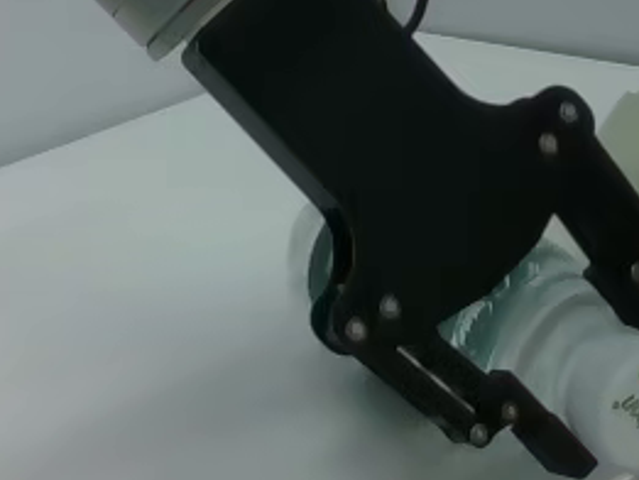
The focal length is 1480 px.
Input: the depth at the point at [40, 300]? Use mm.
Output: Approximately 645 millimeters.
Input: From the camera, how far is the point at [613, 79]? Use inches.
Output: About 29.1 inches from the camera.
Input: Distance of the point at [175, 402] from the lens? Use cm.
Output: Depth: 51.8 centimeters.
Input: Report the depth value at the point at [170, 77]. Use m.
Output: Close to 0.906 meters.
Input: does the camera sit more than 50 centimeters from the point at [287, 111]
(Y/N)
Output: N
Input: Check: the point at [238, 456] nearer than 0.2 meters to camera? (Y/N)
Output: N
